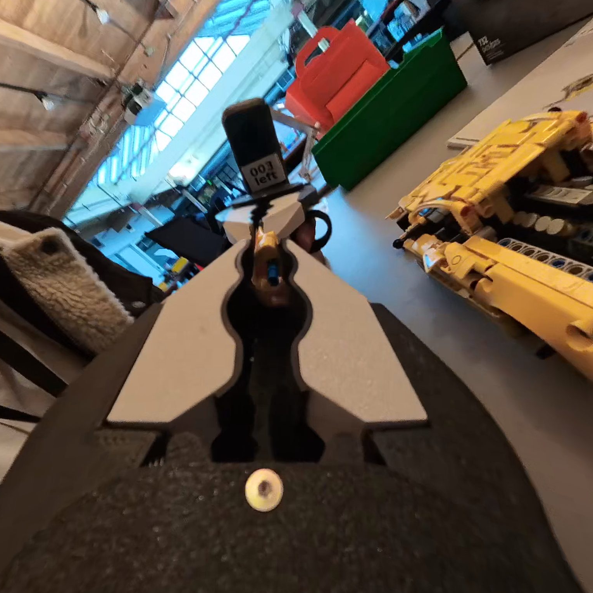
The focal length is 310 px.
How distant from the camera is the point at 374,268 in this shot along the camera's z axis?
34.5 centimetres

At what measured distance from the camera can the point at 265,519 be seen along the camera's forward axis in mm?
49

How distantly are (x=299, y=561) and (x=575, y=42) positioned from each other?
541 mm

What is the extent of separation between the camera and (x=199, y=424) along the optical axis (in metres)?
0.07

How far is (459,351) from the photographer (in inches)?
7.91

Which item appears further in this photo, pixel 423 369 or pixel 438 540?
pixel 423 369

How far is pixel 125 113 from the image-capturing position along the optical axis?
406.4cm

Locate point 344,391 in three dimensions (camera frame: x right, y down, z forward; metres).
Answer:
(0.010, 0.020, 0.072)

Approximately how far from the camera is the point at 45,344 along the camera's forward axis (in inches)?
10.99

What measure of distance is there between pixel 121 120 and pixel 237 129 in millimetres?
5622

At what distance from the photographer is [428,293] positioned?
256 mm

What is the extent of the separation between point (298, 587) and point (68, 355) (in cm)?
32.8

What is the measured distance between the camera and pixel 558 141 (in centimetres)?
16.6

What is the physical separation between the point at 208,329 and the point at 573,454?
148 millimetres

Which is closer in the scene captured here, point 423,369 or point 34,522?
point 34,522

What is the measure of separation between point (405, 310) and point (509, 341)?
84mm

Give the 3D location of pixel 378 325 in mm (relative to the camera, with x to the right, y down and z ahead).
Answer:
(22, 7, 90)

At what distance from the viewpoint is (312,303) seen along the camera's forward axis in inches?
3.81

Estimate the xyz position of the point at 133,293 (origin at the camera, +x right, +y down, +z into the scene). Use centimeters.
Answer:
(-20.6, -0.6, 37.5)

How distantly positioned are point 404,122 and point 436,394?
624 millimetres
